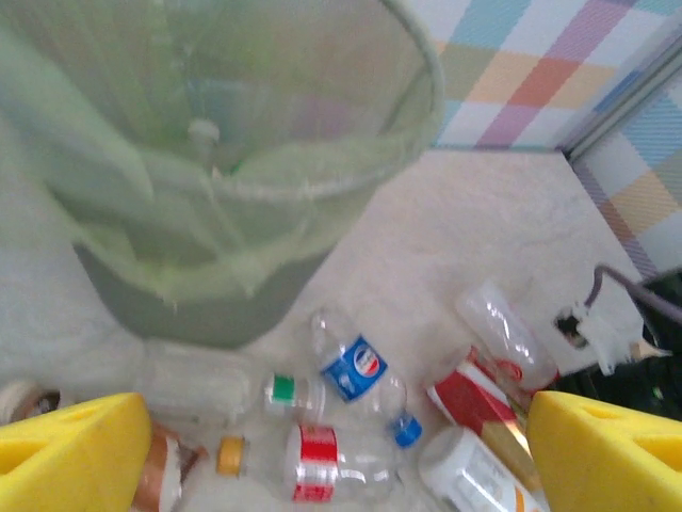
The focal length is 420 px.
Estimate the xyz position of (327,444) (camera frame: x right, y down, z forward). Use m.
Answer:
(-0.006, 0.155, 0.346)

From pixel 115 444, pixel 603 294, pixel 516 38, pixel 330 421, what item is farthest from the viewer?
pixel 603 294

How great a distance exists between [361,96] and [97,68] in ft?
0.668

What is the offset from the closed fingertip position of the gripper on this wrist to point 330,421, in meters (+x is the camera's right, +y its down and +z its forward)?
(-0.005, 0.127, 0.320)

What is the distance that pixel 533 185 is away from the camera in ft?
2.385

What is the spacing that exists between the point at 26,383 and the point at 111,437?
1.094ft

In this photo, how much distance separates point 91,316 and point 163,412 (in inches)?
4.99

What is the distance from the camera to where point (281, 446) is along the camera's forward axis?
0.387 metres

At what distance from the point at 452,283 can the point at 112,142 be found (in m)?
0.472

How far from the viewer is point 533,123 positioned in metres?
0.747

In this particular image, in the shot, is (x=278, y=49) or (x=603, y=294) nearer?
(x=278, y=49)

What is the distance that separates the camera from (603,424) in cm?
7.3

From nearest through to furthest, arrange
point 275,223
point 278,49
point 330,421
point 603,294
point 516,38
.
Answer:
point 275,223 → point 278,49 → point 330,421 → point 516,38 → point 603,294

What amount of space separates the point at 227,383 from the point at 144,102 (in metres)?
0.258

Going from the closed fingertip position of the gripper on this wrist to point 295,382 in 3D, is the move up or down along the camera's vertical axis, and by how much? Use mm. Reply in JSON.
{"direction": "down", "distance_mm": 78}

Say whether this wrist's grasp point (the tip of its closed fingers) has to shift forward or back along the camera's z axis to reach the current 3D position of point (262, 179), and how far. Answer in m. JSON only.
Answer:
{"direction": "forward", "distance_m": 0.077}

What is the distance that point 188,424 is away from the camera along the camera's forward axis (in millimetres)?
372

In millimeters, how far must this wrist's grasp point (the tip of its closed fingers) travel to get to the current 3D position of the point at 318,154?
126

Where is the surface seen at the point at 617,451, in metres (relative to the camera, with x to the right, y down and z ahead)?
(0.044, 0.030, 0.065)

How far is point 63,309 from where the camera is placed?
38.7 cm

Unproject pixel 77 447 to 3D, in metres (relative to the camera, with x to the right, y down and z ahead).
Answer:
(-0.043, 0.032, 0.069)

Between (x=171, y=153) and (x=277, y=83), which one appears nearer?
(x=277, y=83)

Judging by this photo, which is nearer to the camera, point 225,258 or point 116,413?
point 116,413

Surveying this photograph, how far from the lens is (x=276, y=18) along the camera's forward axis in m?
0.345

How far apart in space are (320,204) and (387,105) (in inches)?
5.96

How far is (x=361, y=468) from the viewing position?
1.142 feet

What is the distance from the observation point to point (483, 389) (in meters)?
0.404
